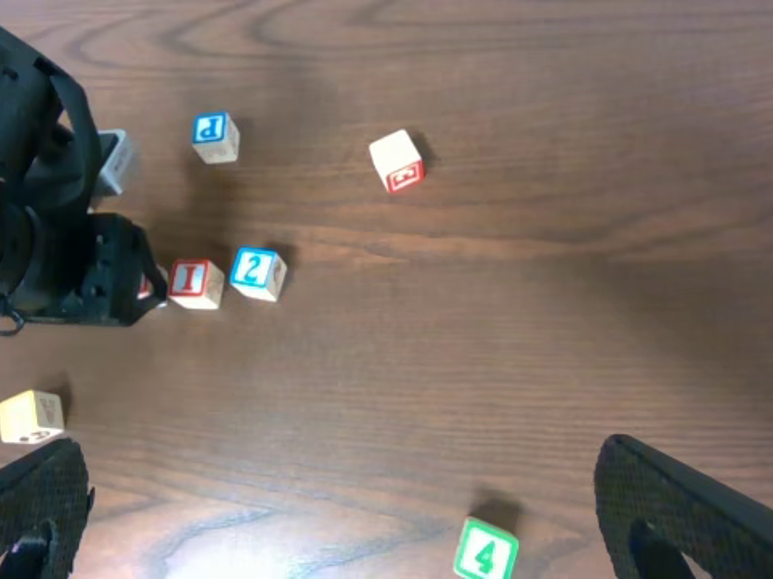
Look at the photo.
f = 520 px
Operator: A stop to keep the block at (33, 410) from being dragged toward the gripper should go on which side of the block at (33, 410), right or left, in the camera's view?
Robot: Right.
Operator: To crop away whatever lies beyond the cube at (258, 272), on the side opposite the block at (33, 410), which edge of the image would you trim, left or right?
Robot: Right.
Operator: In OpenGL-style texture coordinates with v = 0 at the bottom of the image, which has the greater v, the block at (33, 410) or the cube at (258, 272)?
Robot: The cube.
